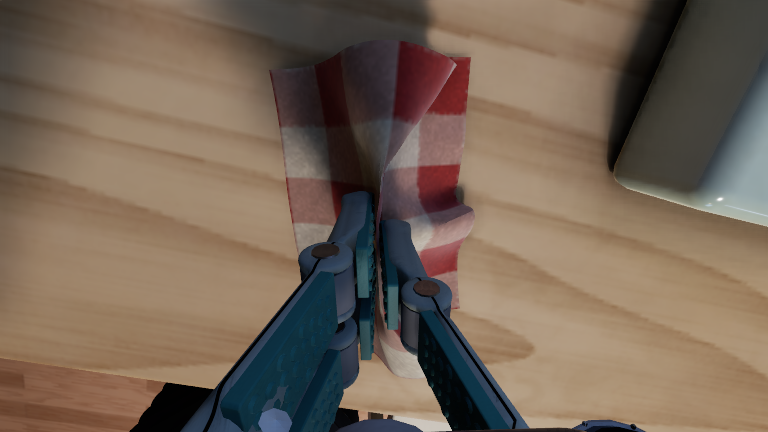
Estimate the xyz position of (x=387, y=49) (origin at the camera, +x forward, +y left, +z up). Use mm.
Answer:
(116, -1, 59)

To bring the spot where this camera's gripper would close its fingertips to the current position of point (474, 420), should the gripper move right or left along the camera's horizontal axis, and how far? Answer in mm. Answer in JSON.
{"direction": "right", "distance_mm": 20}

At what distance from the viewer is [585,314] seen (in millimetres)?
210

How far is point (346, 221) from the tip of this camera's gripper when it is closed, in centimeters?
2.8

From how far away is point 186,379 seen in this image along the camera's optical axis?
0.695 feet

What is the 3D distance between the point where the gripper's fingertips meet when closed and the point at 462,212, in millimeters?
60

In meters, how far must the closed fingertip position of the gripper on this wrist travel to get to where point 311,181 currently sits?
0.064

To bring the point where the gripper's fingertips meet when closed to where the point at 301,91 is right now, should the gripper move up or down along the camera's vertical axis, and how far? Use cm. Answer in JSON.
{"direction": "up", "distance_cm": 7.6}

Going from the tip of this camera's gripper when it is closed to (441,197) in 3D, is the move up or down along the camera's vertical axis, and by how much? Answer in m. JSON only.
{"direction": "up", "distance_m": 0.026}

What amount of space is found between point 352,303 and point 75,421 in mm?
1675

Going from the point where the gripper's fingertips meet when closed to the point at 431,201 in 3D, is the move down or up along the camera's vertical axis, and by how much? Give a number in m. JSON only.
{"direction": "up", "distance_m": 0.024}

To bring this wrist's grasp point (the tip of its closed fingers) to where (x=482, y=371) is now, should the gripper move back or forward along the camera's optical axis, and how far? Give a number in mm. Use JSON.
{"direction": "back", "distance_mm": 62}

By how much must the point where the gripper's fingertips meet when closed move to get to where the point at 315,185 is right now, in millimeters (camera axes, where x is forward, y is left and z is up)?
(41, 33, 32)

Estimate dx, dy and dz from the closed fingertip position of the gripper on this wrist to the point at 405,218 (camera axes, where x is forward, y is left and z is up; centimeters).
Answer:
(2.2, -1.3, 1.5)

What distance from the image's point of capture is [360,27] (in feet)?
0.510

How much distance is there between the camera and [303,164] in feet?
0.559

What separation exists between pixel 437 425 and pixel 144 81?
27.83 inches

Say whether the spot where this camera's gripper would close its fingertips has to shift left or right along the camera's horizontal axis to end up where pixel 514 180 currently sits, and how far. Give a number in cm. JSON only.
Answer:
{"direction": "right", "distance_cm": 7.5}

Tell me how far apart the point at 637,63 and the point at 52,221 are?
317mm

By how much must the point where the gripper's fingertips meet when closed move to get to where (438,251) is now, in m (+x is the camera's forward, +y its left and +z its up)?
(0.049, -0.032, -0.003)
